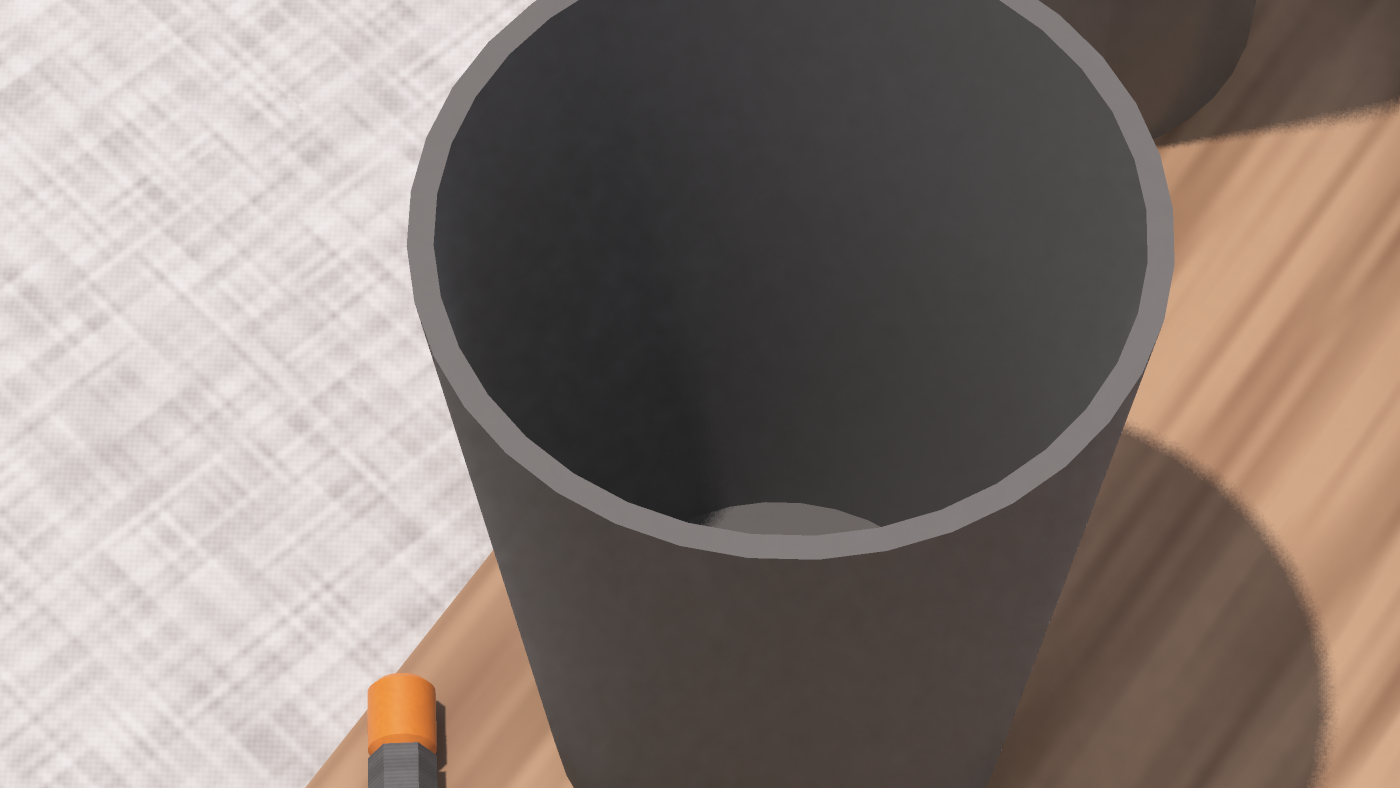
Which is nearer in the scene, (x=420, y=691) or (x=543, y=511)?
(x=543, y=511)

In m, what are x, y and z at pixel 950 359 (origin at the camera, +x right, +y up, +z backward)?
(0.032, 0.004, -0.605)

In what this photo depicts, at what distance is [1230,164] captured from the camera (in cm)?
67.5

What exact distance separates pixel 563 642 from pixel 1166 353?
0.422 ft

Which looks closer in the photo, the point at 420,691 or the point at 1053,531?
the point at 1053,531

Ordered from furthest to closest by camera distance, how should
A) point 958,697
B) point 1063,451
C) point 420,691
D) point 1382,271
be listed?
point 1382,271
point 420,691
point 958,697
point 1063,451

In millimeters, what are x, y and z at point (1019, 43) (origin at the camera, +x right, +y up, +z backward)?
(37, 41, -556)

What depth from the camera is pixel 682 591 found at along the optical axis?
527 mm

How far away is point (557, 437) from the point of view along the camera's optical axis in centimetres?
60.3

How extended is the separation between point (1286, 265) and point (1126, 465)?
4.0 centimetres

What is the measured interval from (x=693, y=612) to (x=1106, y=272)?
66 millimetres

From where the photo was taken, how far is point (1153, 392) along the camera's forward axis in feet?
2.149

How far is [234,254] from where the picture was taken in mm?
669

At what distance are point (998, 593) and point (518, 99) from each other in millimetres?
80

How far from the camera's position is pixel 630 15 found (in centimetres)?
56.1

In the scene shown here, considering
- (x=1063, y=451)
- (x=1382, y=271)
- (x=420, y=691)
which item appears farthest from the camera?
(x=1382, y=271)

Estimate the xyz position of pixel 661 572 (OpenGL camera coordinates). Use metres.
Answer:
(-0.004, -0.019, -0.524)

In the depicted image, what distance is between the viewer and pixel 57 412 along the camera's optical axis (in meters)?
0.655

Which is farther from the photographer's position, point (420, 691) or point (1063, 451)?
point (420, 691)

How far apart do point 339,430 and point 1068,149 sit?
0.447 feet

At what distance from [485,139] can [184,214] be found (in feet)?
0.422

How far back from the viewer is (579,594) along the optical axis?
54.3cm

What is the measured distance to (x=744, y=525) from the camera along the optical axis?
639 mm
